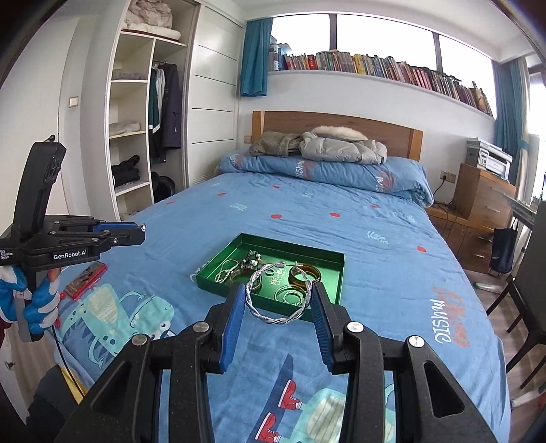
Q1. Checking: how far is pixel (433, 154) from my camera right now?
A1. Around 1.388 m.

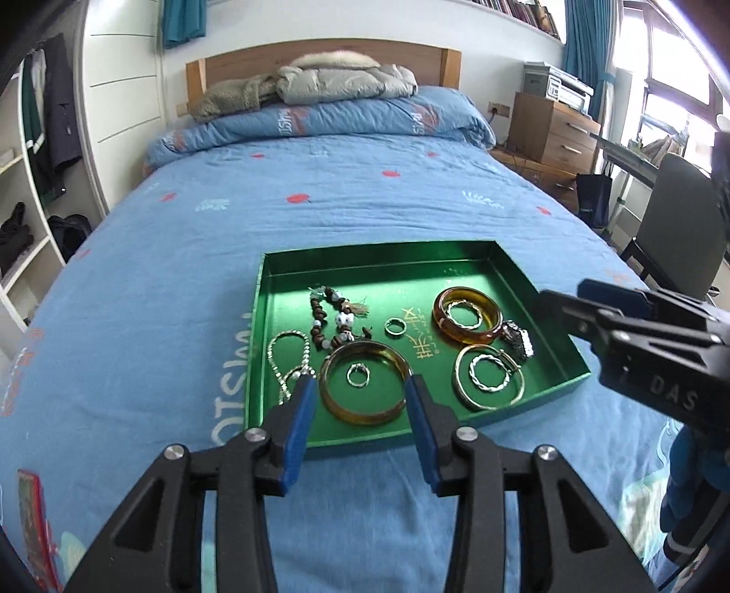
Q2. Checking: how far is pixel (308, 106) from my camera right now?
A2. Around 0.893 m.

